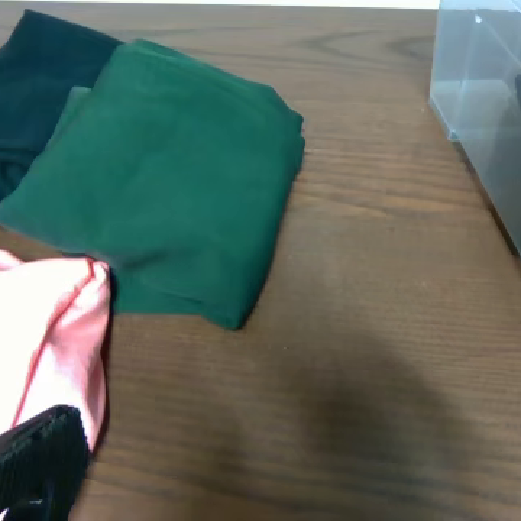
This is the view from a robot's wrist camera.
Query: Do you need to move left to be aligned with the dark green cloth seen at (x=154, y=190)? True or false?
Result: True.
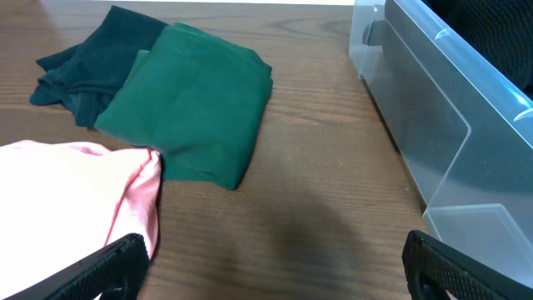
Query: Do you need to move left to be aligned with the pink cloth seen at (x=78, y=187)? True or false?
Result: True.
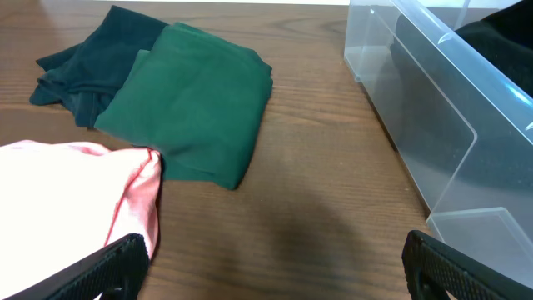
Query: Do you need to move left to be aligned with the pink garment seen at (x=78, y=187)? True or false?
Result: True.
